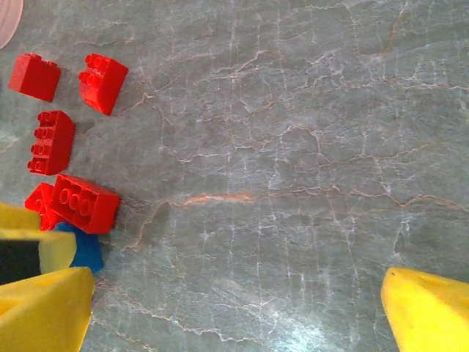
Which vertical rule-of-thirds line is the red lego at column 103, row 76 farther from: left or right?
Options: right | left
right
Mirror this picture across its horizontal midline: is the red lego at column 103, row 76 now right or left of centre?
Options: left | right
left
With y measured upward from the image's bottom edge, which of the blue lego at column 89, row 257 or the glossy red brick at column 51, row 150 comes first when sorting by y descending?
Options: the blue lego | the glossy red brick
the glossy red brick
